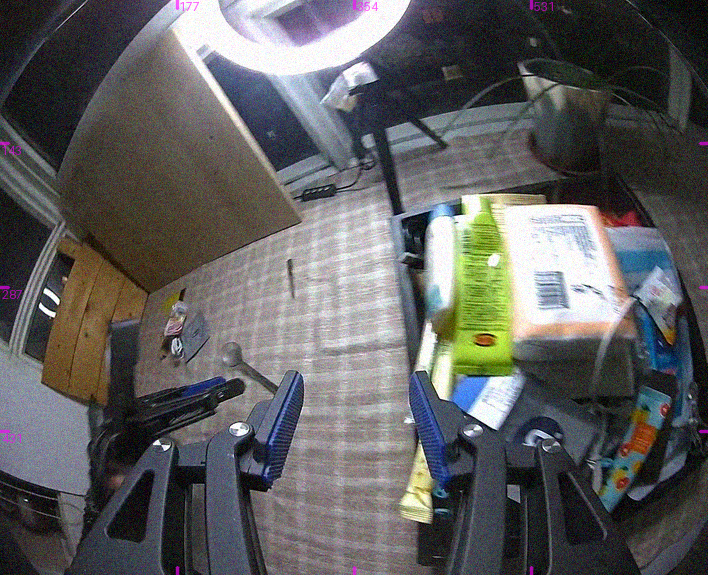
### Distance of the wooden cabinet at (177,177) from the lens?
34.8 centimeters

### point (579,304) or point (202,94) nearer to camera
point (579,304)

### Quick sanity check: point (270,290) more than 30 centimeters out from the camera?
yes

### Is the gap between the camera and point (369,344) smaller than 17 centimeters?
no

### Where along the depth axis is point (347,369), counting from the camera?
28.3 centimeters

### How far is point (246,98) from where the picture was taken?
32.6 centimeters

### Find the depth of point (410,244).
26.2 centimeters

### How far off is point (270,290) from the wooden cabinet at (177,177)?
25.7 centimeters

